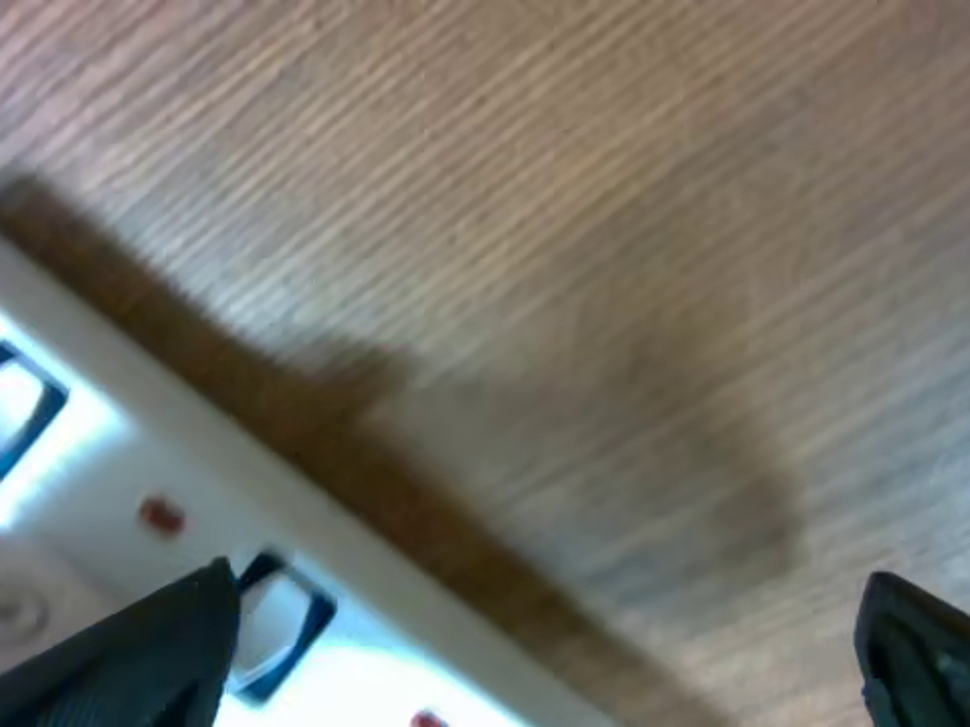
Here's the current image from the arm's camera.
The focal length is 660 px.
How far apart sideways are the gripper tips and the power strip at x=49, y=528, and in what direction? Measure in centimetres. Roughly is fine.
8 cm left
If I'm looking through this camera, how far away is the power strip at x=49, y=528? Measure in centimetres. Roughly is fine.
~11 cm
